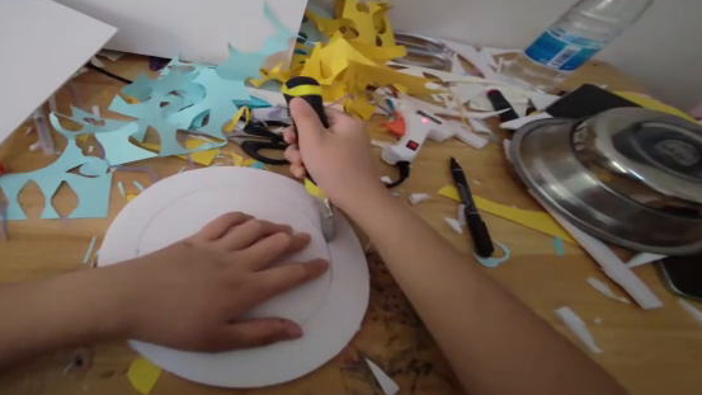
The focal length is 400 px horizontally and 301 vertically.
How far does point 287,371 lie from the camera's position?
0.907ft

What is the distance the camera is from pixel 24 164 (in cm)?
27.3

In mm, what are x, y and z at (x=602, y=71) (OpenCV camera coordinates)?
(388, -270, 721)

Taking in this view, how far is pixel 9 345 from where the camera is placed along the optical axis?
0.18m

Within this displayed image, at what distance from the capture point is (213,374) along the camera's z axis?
0.26 metres

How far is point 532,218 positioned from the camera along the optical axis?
1.429ft

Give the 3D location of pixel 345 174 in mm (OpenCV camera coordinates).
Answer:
(-4, -21, 294)

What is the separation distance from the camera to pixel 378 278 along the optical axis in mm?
342

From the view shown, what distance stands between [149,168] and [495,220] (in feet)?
1.01

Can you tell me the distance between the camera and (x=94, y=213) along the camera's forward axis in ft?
0.90

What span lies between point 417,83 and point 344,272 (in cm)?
31.5

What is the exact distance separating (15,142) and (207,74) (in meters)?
0.19

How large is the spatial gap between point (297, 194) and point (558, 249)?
227 millimetres

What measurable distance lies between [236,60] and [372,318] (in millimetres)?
302

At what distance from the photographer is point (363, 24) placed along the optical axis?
1.471 feet

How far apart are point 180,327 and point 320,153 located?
163 millimetres

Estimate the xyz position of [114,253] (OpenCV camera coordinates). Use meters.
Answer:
(-0.160, 0.054, 0.267)

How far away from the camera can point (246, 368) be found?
0.27 meters
